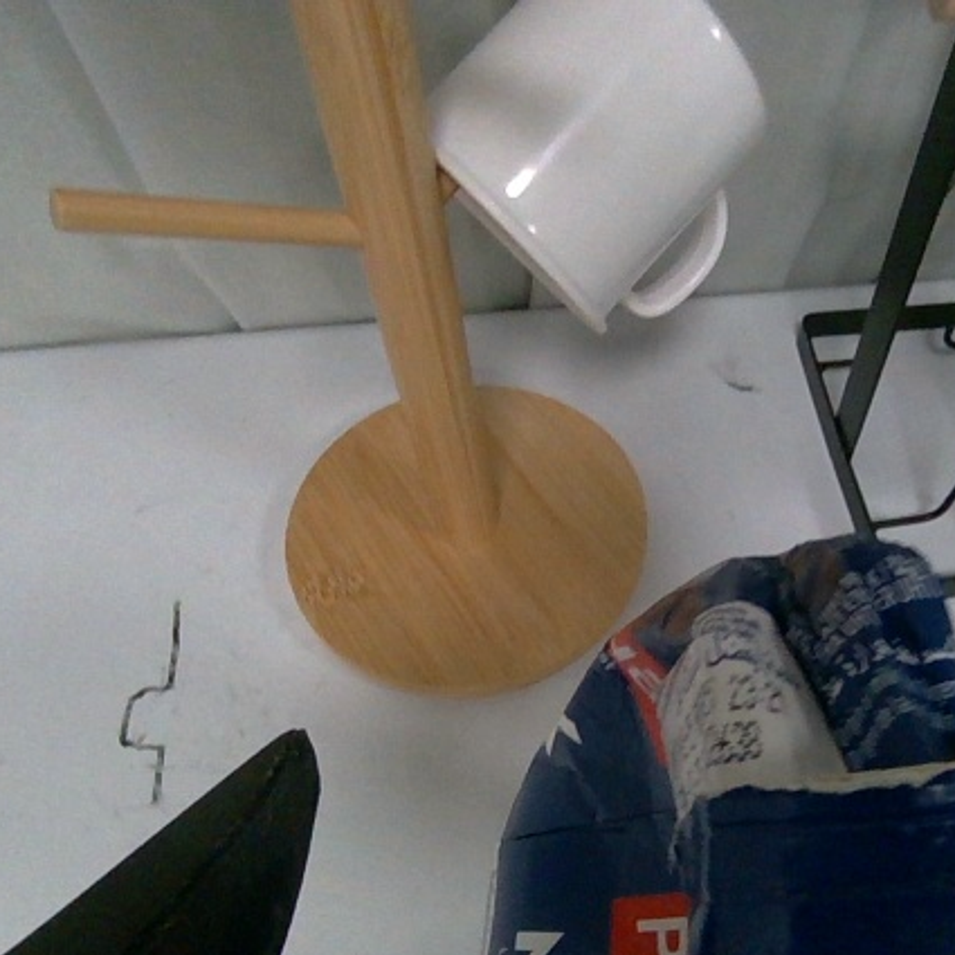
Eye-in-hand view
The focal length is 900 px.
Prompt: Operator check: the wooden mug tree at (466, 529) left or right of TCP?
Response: Left!

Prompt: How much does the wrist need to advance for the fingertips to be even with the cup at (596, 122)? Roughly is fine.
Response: Something like 14 centimetres.

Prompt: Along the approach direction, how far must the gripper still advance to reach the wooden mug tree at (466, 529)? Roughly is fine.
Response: Approximately 19 centimetres.

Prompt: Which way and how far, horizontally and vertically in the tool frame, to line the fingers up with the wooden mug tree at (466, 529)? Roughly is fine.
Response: Shift 5 centimetres left and 7 centimetres down.

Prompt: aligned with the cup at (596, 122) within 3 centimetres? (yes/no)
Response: no

